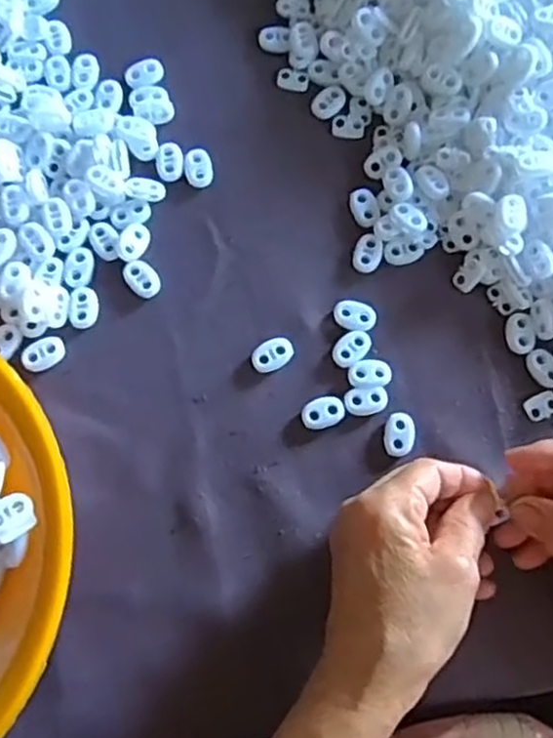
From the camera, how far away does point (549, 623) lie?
0.352 m

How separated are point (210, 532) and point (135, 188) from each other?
0.192m

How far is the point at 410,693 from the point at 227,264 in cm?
23.0

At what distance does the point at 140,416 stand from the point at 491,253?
8.24 inches

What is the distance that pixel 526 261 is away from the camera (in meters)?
0.381

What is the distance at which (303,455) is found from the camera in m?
0.378

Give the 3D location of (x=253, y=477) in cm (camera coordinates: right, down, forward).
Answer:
(-1.2, 5.6, 37.5)

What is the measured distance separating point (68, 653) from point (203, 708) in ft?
0.231

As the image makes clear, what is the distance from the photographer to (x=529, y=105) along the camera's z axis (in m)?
0.382

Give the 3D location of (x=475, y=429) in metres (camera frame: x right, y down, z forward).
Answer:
(0.105, 0.032, 0.379)

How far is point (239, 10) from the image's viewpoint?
434mm

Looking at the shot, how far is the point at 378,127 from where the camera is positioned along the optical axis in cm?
41.4

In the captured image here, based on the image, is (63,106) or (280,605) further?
(63,106)

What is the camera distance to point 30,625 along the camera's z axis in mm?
335

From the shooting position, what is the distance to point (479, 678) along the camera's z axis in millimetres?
353

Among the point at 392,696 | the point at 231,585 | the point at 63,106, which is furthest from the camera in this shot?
the point at 63,106

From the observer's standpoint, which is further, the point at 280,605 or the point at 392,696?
the point at 280,605

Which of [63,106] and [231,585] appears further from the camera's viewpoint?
[63,106]

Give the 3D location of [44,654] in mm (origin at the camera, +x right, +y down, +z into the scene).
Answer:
(-101, 124, 323)

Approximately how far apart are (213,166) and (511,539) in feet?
0.845

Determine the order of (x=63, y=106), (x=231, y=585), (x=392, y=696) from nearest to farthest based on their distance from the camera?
(x=392, y=696) → (x=231, y=585) → (x=63, y=106)

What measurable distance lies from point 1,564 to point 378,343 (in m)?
0.217

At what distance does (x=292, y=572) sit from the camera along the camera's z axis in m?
0.369
